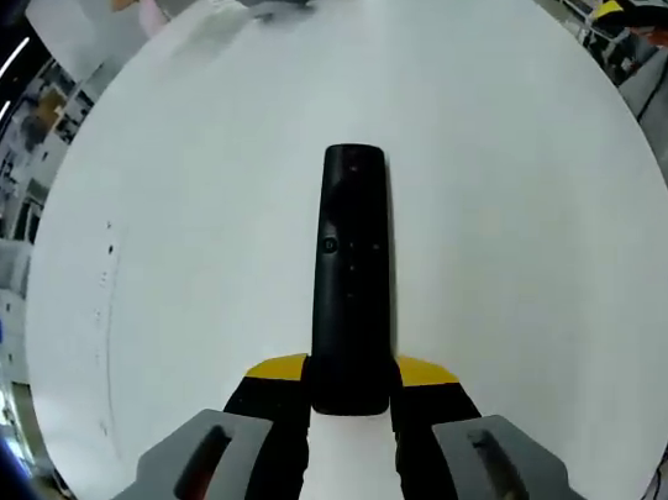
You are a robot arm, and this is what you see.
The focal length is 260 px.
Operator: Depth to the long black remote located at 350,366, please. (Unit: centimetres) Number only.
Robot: 10.2
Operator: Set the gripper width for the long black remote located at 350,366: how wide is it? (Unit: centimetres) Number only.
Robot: 3.6
